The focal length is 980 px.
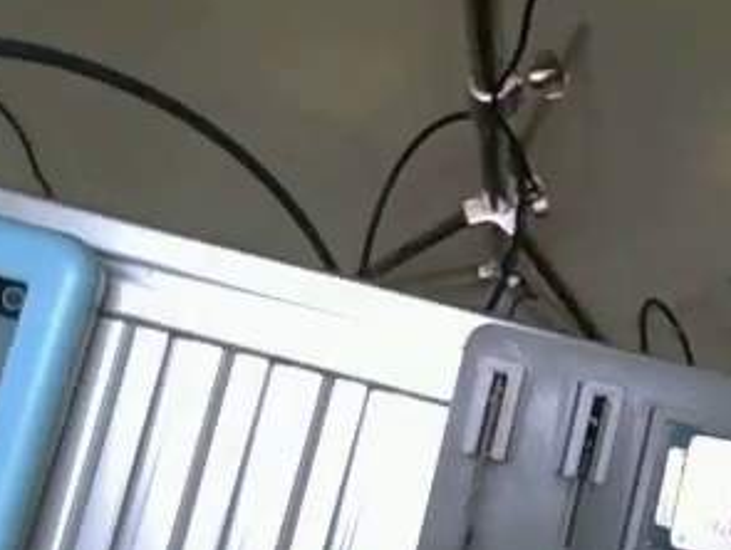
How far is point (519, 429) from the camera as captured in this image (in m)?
0.35

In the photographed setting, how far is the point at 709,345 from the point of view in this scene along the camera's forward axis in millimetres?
1171

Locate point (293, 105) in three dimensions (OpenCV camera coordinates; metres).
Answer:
(-0.087, -0.213, 1.299)

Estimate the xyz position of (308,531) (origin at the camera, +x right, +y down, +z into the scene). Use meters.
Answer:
(-0.022, 0.098, 0.370)

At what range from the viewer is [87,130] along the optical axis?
4.352 ft

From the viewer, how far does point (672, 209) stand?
1.21 m

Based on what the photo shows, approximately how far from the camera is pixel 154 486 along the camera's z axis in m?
0.38

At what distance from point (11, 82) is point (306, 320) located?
108.8cm

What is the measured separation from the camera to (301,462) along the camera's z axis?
0.38 m

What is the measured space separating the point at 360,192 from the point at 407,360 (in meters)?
0.90

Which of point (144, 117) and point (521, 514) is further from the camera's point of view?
point (144, 117)

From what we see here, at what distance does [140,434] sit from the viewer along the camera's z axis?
38.6cm

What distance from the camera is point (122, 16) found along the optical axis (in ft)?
4.43

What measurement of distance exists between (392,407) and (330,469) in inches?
1.32

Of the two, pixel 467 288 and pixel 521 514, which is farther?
pixel 467 288

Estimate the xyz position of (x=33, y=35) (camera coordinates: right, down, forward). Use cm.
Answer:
(-42.0, -30.2, 136.1)

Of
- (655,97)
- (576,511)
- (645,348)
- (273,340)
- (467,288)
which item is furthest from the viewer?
(655,97)

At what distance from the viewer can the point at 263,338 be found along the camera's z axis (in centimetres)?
38.5

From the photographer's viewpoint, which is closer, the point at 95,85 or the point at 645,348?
the point at 645,348

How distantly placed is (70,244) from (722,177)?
1015mm

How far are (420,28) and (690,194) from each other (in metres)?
0.41

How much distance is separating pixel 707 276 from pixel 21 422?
99.8 centimetres

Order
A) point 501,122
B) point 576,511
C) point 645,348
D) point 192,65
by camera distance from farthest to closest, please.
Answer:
point 192,65, point 645,348, point 501,122, point 576,511
